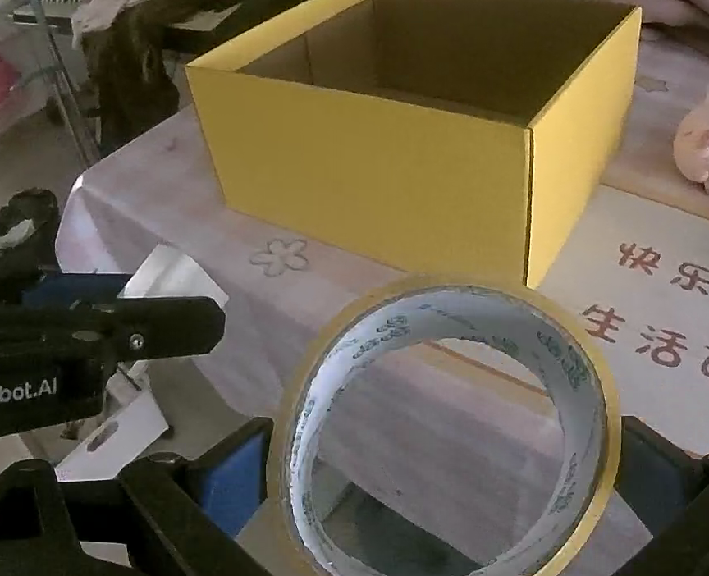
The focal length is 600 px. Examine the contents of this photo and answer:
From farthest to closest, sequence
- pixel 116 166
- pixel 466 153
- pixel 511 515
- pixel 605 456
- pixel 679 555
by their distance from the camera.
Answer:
1. pixel 116 166
2. pixel 511 515
3. pixel 466 153
4. pixel 605 456
5. pixel 679 555

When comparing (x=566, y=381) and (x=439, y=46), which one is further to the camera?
(x=439, y=46)

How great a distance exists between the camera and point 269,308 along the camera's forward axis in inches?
15.10

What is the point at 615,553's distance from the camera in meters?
0.276

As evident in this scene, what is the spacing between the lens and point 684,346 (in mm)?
308

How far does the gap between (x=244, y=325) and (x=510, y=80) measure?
29.3cm

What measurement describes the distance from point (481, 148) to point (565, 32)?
0.213 m

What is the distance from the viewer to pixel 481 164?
291mm

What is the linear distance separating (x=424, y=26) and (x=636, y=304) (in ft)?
1.010

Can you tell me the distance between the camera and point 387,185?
0.341m

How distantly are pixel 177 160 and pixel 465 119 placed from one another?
0.333 metres

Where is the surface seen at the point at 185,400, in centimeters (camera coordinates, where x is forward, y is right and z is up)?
(130.0, -37.6, -24.5)

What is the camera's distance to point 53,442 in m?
1.089

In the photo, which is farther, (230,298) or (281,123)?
(230,298)

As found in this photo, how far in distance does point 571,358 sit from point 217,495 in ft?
0.273

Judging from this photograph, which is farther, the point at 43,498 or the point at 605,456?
the point at 605,456

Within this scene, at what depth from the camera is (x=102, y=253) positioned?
1.923ft

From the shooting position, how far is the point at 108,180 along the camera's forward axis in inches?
20.93

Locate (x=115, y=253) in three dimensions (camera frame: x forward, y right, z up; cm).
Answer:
(55.9, -23.1, 3.2)

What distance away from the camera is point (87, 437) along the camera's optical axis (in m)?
1.073

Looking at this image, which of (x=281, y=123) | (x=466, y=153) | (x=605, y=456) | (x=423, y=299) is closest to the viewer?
(x=605, y=456)

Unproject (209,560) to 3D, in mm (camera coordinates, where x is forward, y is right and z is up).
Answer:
(66, -18, -32)

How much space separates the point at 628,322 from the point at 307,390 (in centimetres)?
25.7
